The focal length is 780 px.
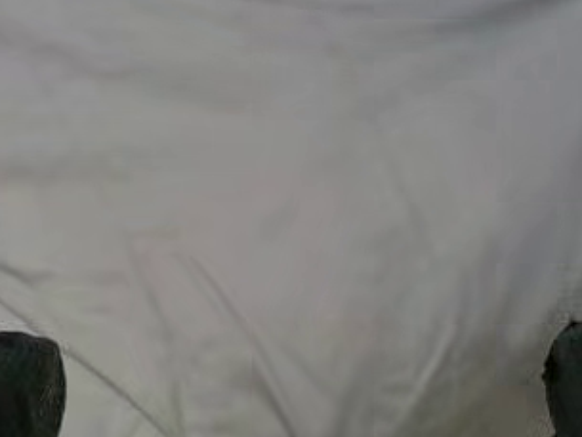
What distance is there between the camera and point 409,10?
12.78 inches

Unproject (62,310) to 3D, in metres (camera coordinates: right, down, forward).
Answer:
(-0.085, 0.034, 0.280)

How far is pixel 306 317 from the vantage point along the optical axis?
291 millimetres

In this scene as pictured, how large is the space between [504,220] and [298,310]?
9.3cm

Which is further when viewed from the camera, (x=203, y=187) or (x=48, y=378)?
(x=203, y=187)

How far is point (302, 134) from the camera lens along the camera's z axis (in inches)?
12.11

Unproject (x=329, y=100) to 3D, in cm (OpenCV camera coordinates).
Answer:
(1.5, -4.6, 31.3)

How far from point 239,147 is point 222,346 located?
77mm

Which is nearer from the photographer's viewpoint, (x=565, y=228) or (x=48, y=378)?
(x=48, y=378)

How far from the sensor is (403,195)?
309mm

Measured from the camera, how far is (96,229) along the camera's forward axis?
287 millimetres

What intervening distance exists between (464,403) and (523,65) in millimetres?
144

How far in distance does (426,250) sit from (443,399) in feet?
0.215

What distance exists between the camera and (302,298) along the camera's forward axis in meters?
0.291

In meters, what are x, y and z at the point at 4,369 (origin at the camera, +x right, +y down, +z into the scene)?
(-0.031, 0.017, 0.082)

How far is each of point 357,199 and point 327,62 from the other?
2.25 inches

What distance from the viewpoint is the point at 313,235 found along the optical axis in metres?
0.299

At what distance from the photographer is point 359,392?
302 millimetres

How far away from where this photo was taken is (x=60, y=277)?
0.925 ft

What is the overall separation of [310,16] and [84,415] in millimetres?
180
